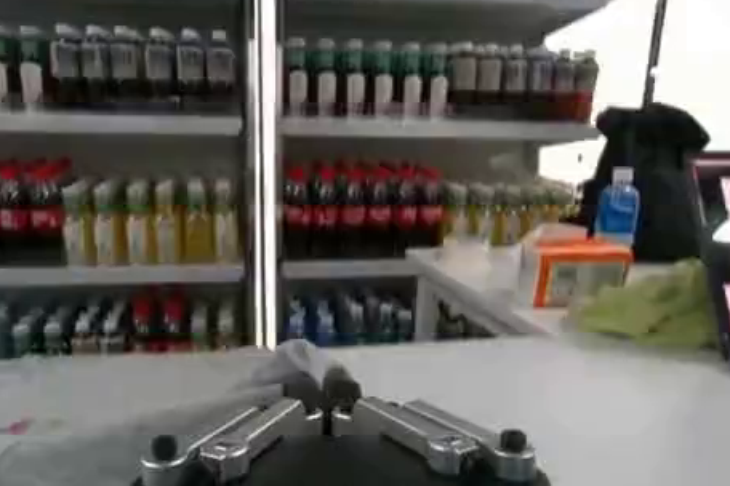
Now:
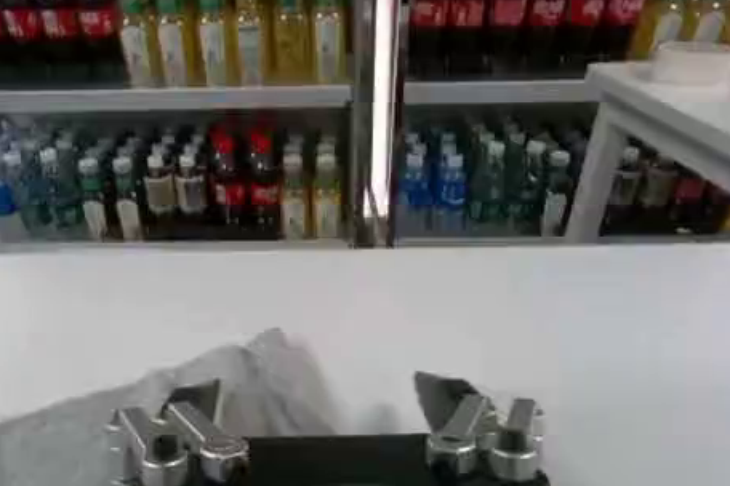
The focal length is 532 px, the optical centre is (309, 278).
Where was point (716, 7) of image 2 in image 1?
[487, 214]
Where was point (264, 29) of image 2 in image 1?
[177, 225]
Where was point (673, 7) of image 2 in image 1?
[461, 213]
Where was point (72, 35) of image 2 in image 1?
[23, 228]
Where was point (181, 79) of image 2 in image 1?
[110, 260]
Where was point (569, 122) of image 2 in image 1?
[409, 291]
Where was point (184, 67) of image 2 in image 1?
[113, 252]
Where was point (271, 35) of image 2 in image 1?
[182, 230]
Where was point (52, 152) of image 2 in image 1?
out of view
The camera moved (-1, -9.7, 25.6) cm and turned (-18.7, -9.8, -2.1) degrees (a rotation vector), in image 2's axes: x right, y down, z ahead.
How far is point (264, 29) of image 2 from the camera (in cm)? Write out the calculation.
In image 1: (177, 225)
Lens distortion: small
With the camera's turn undone = (177, 225) rotated by (18.7, 9.8, 2.1) degrees = (269, 37)
Parallax in y = 37 - 29 = 8 px, too small to triangulate
Depth ≈ 97.8 cm
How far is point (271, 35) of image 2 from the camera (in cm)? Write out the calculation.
In image 1: (182, 230)
Lens distortion: small
With the camera's turn undone = (182, 230) rotated by (18.7, 9.8, 2.1) degrees = (274, 43)
Parallax in y = 43 - 35 = 8 px, too small to triangulate
Depth ≈ 99.5 cm
